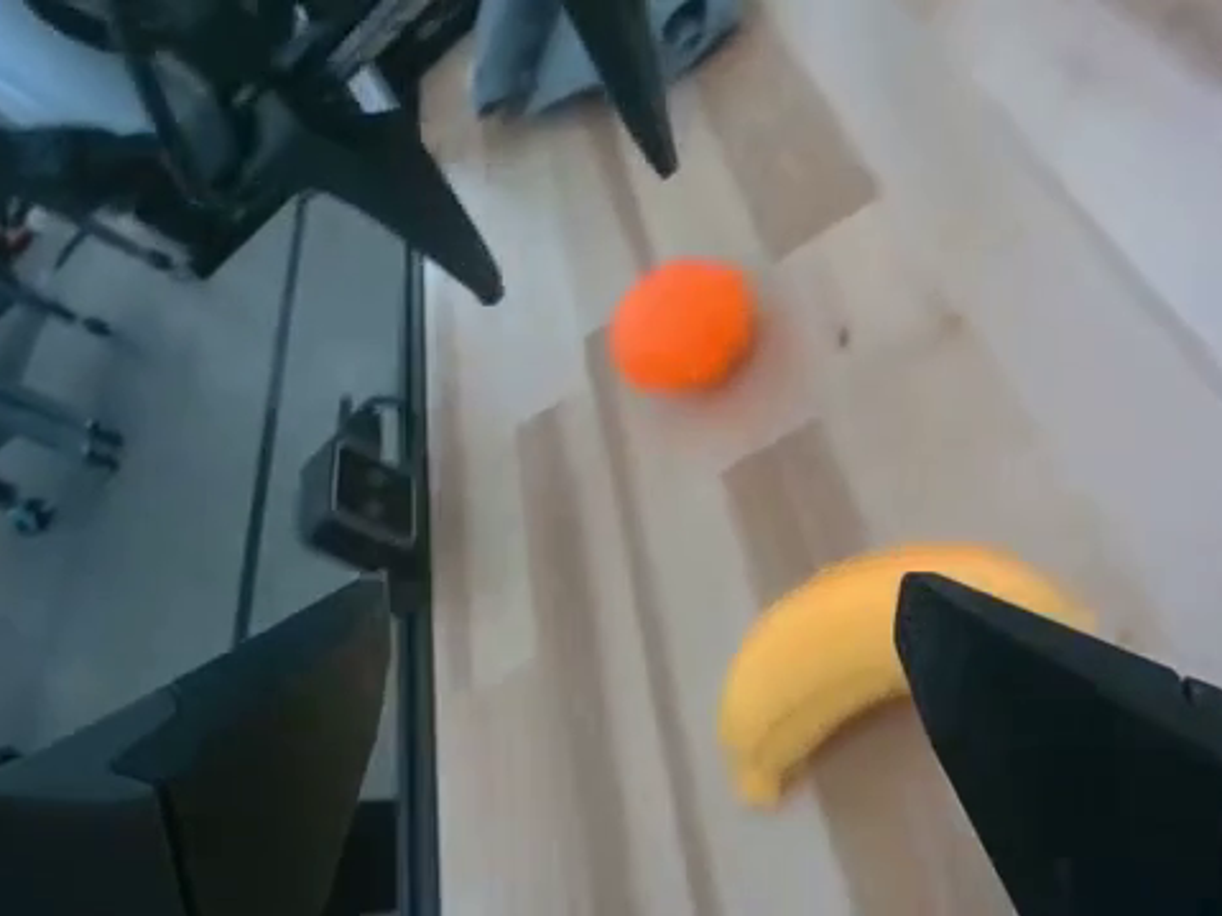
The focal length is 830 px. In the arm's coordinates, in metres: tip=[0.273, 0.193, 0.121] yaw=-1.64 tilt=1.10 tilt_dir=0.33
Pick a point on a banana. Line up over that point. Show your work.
Banana: at (815, 672)
Spot straight below the gripper: (956, 797)
Gap right in the image: about -0.020 m
Gap up in the image: about 0.028 m
Image right, in the arm's axes = (cos(yaw), sin(yaw)) = (cos(-1.64), sin(-1.64)) = (-0.069, -0.998)
Image up, in the arm's axes = (-sin(yaw), cos(yaw)) = (0.998, -0.069)
Move = gap right * image right + gap up * image up = -0.020 * (-0.069, -0.998) + 0.028 * (0.998, -0.069) = (0.029, 0.018) m
New position = tip + move = (0.273, 0.193) + (0.029, 0.018) = (0.302, 0.211) m
Distance to move = sqrt(0.029^2 + 0.018^2) = 0.034 m
Lined up already (within 0.02 m)? 0.034 >= 0.02, so no
